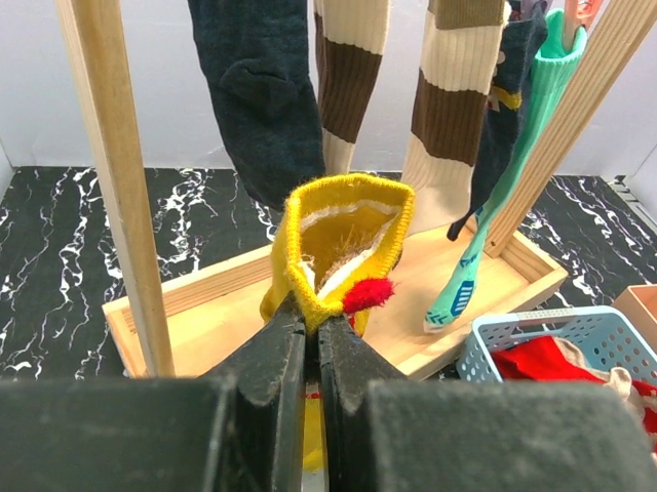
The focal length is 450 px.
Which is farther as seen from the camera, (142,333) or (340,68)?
(142,333)

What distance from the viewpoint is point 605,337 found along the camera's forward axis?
56.5 centimetres

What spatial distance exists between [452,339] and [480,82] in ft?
0.99

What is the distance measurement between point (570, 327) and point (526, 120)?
31.6 cm

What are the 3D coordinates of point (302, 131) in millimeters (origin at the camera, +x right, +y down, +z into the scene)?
(-18, -79, 307)

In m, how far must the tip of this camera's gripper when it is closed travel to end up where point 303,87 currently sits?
0.18

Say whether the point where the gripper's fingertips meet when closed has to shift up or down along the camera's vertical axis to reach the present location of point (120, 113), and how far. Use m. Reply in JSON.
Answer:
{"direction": "up", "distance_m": 0.079}

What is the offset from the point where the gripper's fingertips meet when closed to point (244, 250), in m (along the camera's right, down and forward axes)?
(-0.115, -0.013, 0.489)

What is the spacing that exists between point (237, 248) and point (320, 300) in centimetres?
53.6

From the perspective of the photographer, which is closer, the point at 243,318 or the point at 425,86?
the point at 425,86

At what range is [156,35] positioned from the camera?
60.6 centimetres

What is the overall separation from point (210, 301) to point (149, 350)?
0.722 feet

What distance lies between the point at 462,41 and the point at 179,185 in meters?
0.53

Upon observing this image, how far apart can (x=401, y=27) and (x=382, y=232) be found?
619 millimetres

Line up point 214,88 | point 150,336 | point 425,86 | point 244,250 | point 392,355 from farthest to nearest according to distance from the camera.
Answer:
point 244,250 > point 392,355 > point 425,86 > point 150,336 > point 214,88

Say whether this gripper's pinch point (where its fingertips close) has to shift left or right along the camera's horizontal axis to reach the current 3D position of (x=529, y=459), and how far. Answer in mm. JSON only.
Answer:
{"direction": "right", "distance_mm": 20}

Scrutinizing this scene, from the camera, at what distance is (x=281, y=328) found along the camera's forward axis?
0.355 feet

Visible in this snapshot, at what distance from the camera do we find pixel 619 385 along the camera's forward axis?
0.44m

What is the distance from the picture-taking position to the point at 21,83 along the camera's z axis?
61.3 centimetres

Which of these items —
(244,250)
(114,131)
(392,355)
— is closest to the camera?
(114,131)

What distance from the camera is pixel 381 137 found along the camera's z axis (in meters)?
0.79

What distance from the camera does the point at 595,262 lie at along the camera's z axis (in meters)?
0.74

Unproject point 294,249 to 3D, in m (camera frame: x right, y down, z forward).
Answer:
(-0.009, 0.001, 0.120)

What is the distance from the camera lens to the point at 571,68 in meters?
0.34

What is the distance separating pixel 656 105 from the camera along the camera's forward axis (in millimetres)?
841

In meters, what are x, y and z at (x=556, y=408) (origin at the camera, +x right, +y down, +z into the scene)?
(0.017, 0.012, 0.033)

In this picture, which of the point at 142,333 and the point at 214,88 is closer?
the point at 214,88
